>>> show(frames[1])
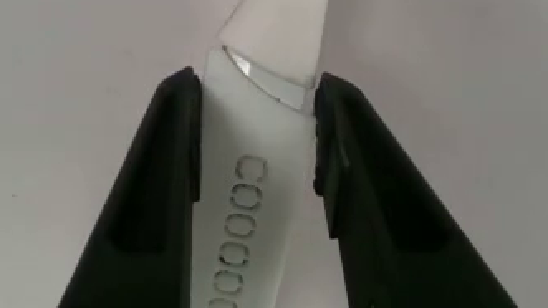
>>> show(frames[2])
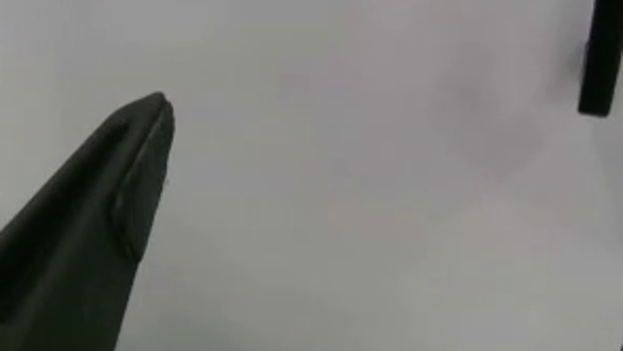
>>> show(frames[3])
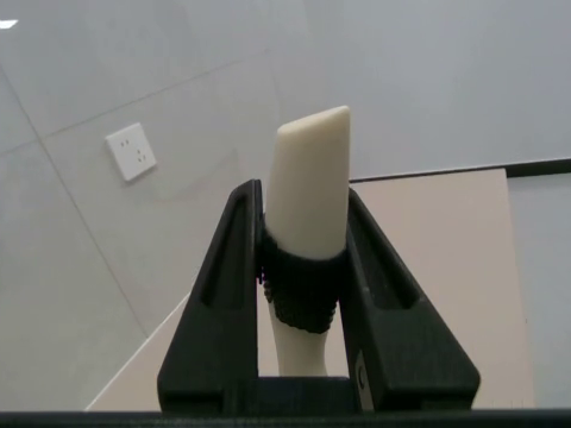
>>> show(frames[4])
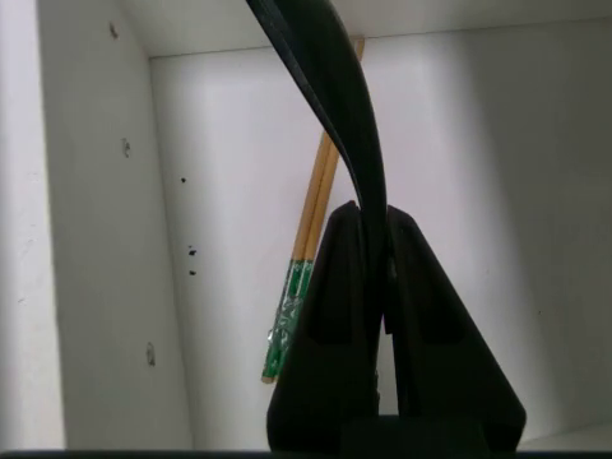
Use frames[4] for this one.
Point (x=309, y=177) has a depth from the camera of 28.1 cm.
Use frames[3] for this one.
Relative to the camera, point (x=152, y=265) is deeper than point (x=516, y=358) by 23.2 cm.
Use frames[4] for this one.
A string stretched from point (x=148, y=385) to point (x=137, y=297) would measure 4.1 cm.
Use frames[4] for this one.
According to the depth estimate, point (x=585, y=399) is 25.3 cm from the camera.
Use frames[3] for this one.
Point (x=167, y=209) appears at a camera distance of 77.1 cm.
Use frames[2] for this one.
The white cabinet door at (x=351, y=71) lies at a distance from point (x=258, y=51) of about 4.0 cm.
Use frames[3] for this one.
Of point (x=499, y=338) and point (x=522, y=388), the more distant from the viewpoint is point (x=499, y=338).
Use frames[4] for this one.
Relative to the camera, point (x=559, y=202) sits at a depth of 27.4 cm.
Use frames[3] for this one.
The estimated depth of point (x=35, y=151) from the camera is 54.1 cm.
